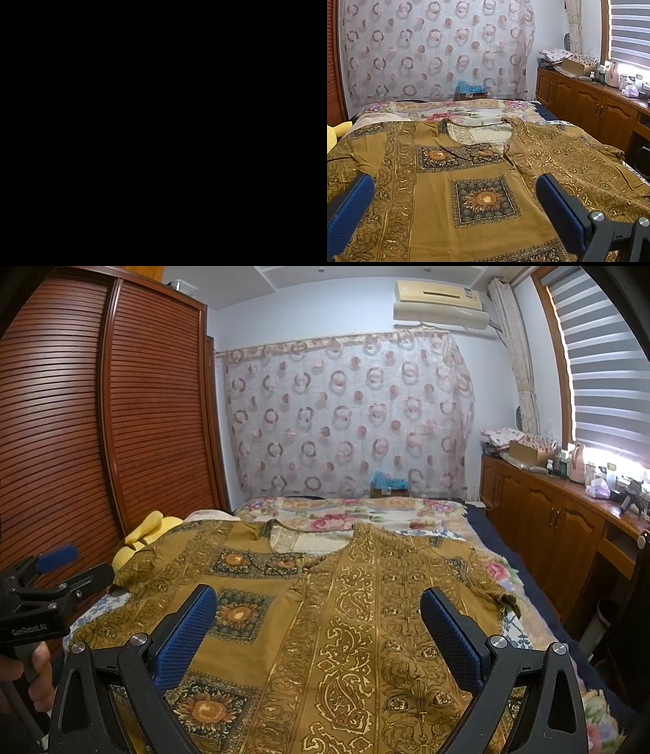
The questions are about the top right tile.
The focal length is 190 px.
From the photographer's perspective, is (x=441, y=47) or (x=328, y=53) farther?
(x=441, y=47)

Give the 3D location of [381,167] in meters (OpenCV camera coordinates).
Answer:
(-0.183, 0.066, 0.296)

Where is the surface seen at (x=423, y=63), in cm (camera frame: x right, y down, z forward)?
(-70.4, -74.7, 196.4)

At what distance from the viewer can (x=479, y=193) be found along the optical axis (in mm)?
308

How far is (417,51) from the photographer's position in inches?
74.42

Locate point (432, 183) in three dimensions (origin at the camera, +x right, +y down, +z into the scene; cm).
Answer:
(-9.1, 9.0, 30.8)

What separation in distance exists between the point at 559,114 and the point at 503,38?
1.081 meters

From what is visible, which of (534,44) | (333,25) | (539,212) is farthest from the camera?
(534,44)

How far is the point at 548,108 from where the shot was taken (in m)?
2.284

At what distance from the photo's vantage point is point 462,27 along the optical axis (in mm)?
1922

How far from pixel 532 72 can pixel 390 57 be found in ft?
5.663

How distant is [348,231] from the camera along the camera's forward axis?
0.062 meters

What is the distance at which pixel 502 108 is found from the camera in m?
1.504

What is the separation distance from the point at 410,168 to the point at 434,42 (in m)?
1.937

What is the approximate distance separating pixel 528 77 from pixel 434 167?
2257 mm

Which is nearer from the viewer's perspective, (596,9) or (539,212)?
(539,212)

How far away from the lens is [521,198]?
11.68 inches

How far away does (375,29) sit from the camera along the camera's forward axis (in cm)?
162.4

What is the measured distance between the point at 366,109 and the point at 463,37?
4.368 ft

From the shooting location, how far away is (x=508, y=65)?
2228 millimetres

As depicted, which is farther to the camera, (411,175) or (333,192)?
(411,175)

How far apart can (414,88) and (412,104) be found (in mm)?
698

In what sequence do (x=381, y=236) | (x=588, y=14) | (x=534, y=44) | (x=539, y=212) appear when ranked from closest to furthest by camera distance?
(x=381, y=236) → (x=539, y=212) → (x=588, y=14) → (x=534, y=44)
